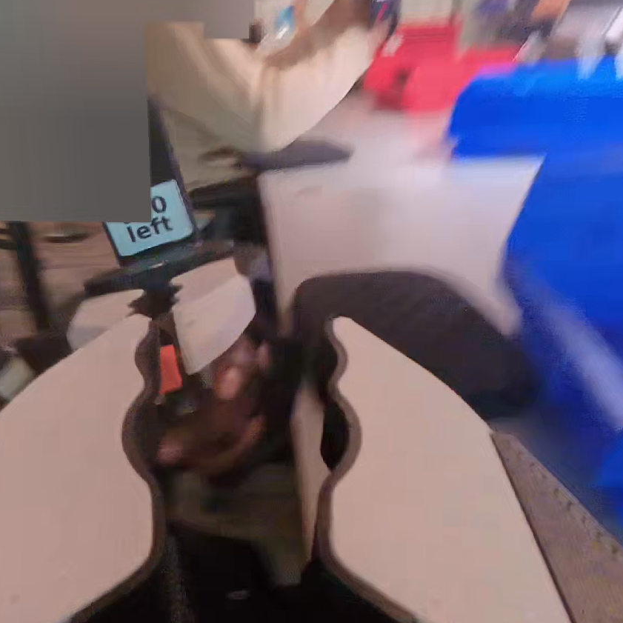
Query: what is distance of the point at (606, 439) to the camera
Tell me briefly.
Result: 0.249 m or so.
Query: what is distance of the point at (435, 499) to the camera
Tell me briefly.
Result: 0.082 m or so.
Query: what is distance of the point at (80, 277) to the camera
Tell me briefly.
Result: 1.062 m or so.
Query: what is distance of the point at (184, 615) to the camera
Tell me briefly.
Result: 0.227 m or so.
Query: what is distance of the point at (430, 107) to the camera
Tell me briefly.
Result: 1.426 m or so.
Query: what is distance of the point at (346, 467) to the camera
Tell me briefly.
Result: 0.086 m or so.
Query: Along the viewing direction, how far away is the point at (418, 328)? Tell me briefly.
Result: The point at (418, 328) sits about 0.380 m away.
